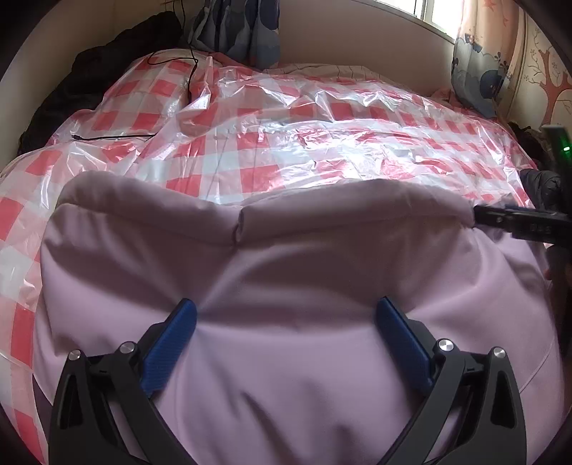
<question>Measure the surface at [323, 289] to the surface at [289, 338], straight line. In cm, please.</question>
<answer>Close to 3.4 centimetres.</answer>
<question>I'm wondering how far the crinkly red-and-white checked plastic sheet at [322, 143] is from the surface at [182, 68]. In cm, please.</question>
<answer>~44.4 centimetres</answer>
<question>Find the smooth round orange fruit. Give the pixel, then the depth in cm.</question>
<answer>I can't spot any smooth round orange fruit.</answer>
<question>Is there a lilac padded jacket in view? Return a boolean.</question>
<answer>True</answer>
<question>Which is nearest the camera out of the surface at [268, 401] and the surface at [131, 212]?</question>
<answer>The surface at [268, 401] is in front.</answer>
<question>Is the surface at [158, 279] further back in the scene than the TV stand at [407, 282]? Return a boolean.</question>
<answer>I don't see a TV stand.</answer>
